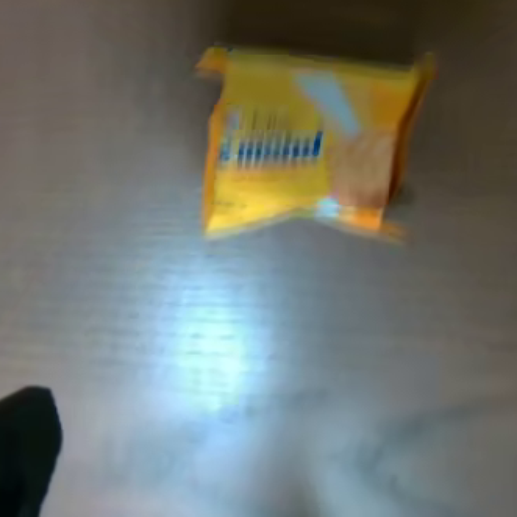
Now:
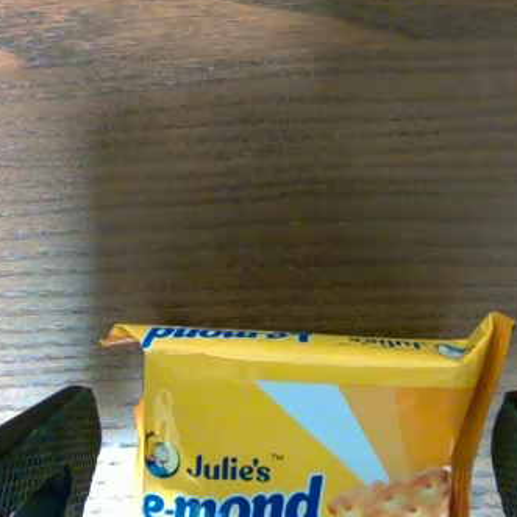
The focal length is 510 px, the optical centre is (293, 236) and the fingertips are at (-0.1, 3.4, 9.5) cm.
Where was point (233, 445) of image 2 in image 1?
[274, 110]
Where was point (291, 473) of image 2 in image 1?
[306, 128]
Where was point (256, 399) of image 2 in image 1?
[290, 85]
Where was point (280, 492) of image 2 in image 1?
[298, 137]
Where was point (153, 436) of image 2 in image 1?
[231, 104]
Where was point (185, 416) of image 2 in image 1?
[249, 92]
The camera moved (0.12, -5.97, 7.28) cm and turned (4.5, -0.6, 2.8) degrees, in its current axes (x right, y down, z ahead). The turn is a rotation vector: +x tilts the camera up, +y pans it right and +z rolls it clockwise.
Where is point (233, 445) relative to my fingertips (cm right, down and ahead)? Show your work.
In image 1: (274, 110)
Lens distortion: small
With the camera's turn undone = (274, 110) rotated by (-4.5, 0.6, -2.8) degrees = (275, 153)
Disparity in y = 153 − 445 = -292 px
Pixels from centre = 153 − 236 = -83 px
Depth = (focal length × move down − pixels from centre × move ahead) ÷ disparity = (510 × (-5.97) − (-83) × 7.28) ÷ (-292) = (-3044.7 − (-604.24)) ÷ (-292) = -2440.46 ÷ (-292) = 8.4 cm
Right of the camera = (x − centre x) × depth ÷ focal length = (233 − 293) × 8.4 ÷ 510 = -1.0 cm
Down from the camera = (y − centre y) × depth ÷ focal length = (445 − 236) × 8.4 ÷ 510 = 3.4 cm
Offset = (right, down, depth) − fingertips = (-1.0, 3.4, 8.4) − (-0.1, 3.4, 9.5) = (-0.9, 0.0, -1.1) cm
Is that point where the fingertips would close? yes
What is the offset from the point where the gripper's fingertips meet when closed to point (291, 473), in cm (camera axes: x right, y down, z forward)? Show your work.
In image 1: (306, 128)
Lens distortion: small
With the camera's turn undone = (306, 128) rotated by (-4.5, 0.6, -2.8) degrees = (307, 169)
Disparity in y = 169 − 473 = -304 px
Pixels from centre = 169 − 236 = -67 px
Depth = (focal length × move down − pixels from centre × move ahead) ÷ disparity = (510 × (-5.97) − (-67) × 7.28) ÷ (-304) = (-3044.7 − (-487.76)) ÷ (-304) = -2556.94 ÷ (-304) = 8.4 cm
Right of the camera = (x − centre x) × depth ÷ focal length = (291 − 293) × 8.4 ÷ 510 = 0.0 cm
Down from the camera = (y − centre y) × depth ÷ focal length = (473 − 236) × 8.4 ÷ 510 = 3.9 cm
Offset = (right, down, depth) − fingertips = (0.0, 3.9, 8.4) − (-0.1, 3.4, 9.5) = (0.1, 0.5, -1.1) cm
Is that point where the fingertips would close? yes
